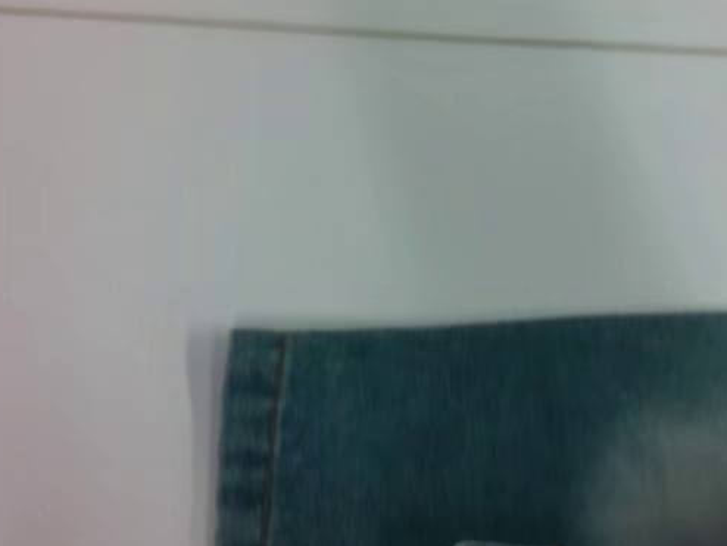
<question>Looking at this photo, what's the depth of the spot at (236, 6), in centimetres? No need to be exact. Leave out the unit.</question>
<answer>34</answer>
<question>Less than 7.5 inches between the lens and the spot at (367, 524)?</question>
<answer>No.</answer>
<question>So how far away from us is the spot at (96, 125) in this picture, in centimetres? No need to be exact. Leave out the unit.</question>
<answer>30</answer>
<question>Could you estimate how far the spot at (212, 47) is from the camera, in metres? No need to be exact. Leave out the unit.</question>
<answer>0.33</answer>
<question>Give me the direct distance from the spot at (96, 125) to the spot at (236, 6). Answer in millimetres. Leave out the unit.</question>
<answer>76</answer>
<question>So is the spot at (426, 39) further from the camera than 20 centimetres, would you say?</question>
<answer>Yes.</answer>
